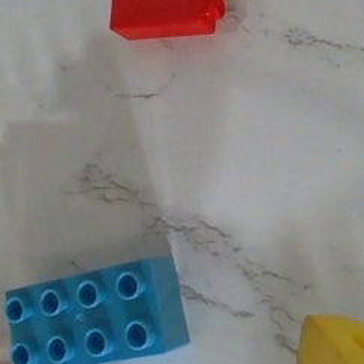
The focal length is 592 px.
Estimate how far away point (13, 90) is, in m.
0.265
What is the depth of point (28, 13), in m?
0.270
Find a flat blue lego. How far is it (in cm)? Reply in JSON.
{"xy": [96, 315], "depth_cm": 20.4}
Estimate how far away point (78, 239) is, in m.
0.236
